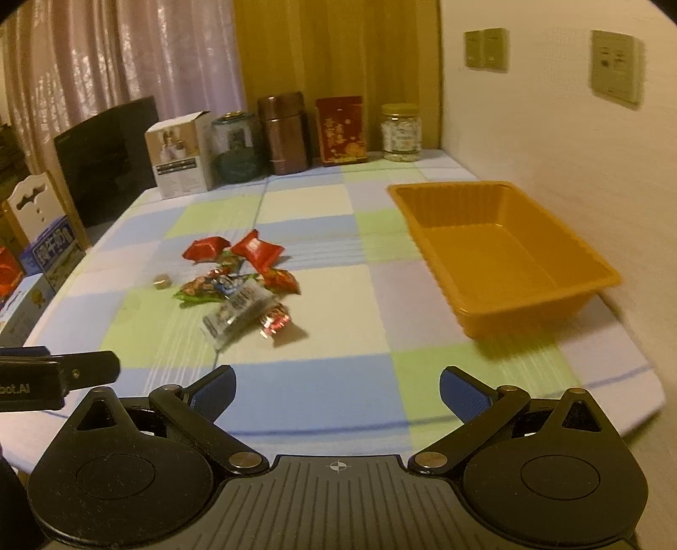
How far into the scene is pixel (243, 521), counting from the camera?
Options: 0.07 meters | 0.04 meters
0.04 meters

quick q: pixel (350, 446) farther from cam than pixel (249, 389)?
Options: No | Yes
No

Check whether the distance from the camera to pixel (598, 350) is below 0.2 meters.
Options: No | Yes
No

What's the depth to pixel (109, 141)?
Options: 0.70 meters | 1.05 meters
0.70 meters

